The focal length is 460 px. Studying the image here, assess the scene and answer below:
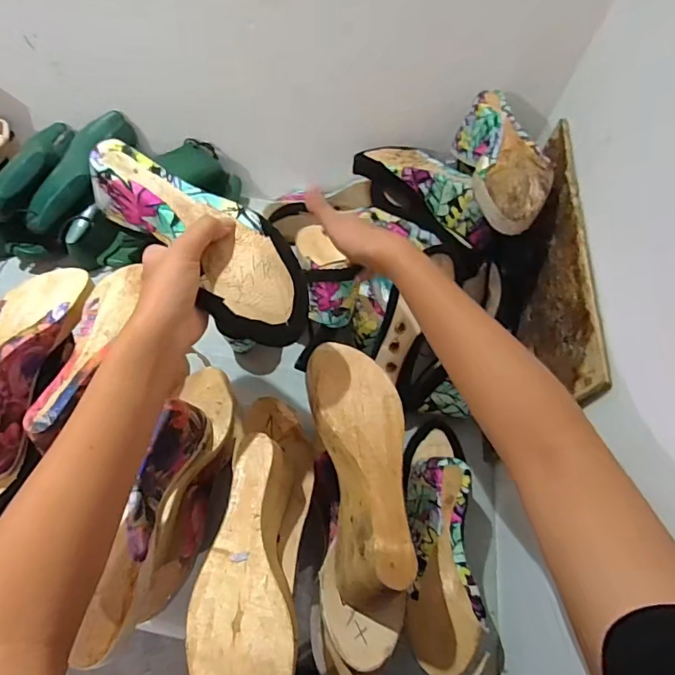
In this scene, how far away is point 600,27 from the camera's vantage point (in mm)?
583

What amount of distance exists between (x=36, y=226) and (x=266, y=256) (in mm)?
515

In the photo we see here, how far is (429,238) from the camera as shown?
0.608 metres

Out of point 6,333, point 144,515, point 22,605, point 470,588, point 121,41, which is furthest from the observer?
point 121,41

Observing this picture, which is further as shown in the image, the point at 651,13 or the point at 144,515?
the point at 651,13

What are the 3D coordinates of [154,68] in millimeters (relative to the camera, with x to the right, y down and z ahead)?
(-304, -443, 739)

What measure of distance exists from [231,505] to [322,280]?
0.296 m

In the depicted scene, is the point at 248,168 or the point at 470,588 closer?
the point at 470,588

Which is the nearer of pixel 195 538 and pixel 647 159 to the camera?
pixel 195 538

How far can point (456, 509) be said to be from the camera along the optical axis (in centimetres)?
50.4

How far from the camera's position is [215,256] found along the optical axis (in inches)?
13.82

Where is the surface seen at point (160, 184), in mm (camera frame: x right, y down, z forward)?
(-142, -122, 356)

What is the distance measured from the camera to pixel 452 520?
1.637 ft

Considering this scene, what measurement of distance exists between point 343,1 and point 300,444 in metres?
0.667

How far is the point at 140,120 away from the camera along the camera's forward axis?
76.8 centimetres

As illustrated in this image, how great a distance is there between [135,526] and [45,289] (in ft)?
0.913

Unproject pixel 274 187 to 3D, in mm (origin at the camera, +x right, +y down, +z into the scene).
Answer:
(-121, -278, 855)

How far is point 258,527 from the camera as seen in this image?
0.369 metres

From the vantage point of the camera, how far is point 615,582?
274 mm

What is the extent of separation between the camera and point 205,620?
1.090 feet

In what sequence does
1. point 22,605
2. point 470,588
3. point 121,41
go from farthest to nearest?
1. point 121,41
2. point 470,588
3. point 22,605

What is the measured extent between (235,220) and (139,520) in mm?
256

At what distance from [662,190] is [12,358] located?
25.86 inches
